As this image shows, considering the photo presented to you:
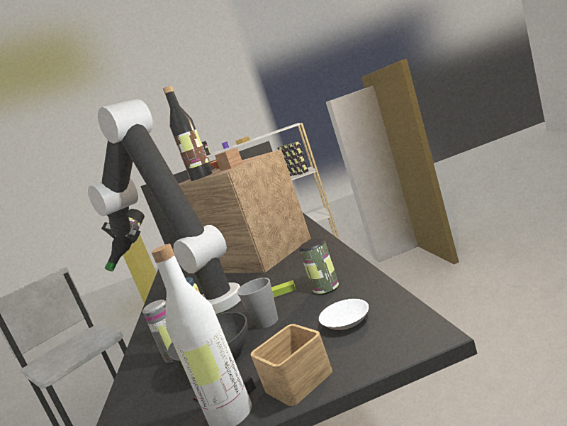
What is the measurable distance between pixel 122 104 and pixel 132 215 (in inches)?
19.16

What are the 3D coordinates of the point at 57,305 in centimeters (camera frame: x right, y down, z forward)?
(-129.1, 52.9, 240.3)

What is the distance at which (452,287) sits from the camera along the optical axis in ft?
8.15

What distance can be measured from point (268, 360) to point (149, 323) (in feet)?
1.06

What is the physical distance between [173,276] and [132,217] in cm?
91.4

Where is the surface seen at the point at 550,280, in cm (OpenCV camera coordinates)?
(141.6, 35.6, 223.0)

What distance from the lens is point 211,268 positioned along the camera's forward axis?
1.11 metres

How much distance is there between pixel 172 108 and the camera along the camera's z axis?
1327 mm

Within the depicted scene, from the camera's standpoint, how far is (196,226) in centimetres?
110.2

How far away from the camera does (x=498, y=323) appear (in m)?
2.03

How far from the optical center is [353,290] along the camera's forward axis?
0.97 metres

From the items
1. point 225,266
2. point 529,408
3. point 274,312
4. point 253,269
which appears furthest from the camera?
point 529,408

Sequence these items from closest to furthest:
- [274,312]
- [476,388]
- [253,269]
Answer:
1. [274,312]
2. [253,269]
3. [476,388]

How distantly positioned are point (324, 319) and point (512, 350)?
4.529ft

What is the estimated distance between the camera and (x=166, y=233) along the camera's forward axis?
2.17 metres

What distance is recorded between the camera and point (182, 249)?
3.558 feet

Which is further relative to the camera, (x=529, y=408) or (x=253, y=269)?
(x=529, y=408)

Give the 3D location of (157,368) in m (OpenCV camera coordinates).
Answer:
(-0.279, 0.343, 0.931)

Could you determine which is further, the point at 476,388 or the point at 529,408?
the point at 476,388

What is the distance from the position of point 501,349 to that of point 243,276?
127.3 centimetres

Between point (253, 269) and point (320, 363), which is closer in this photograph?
point (320, 363)

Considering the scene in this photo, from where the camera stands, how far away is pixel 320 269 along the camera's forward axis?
3.242 feet

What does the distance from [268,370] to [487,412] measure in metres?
1.28
